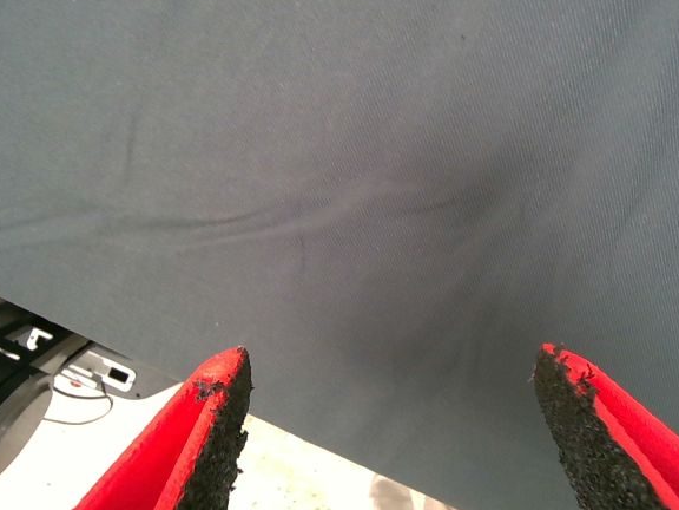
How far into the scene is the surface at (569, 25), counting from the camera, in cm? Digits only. 15.1
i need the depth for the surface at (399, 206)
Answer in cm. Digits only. 18.0
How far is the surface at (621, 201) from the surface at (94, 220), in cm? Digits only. 21.3
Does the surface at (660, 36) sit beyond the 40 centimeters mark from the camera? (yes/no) no
